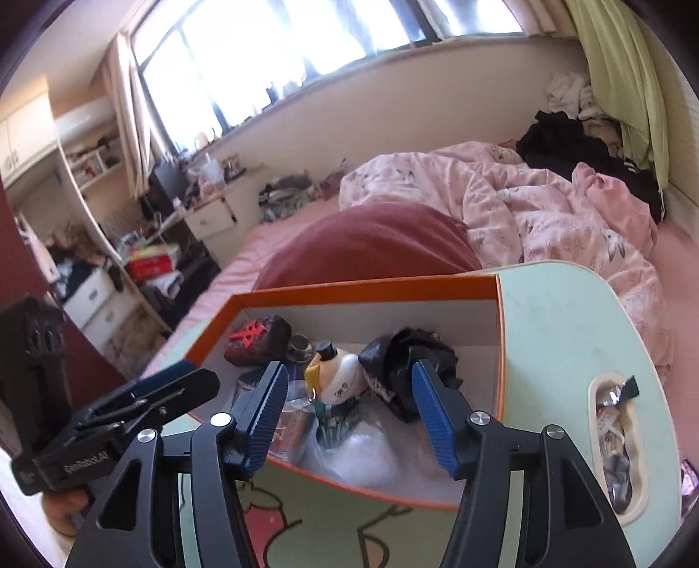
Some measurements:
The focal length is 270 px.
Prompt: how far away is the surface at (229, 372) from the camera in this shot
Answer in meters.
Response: Approximately 0.243 m

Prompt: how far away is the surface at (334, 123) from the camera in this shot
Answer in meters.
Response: Approximately 1.151 m

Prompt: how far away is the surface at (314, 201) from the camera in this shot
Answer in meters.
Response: Approximately 1.356 m

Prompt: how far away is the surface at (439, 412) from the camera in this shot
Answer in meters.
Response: Approximately 0.079 m

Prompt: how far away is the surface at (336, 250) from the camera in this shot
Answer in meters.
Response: Approximately 0.319 m

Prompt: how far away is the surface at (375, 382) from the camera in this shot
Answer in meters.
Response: Approximately 0.148 m

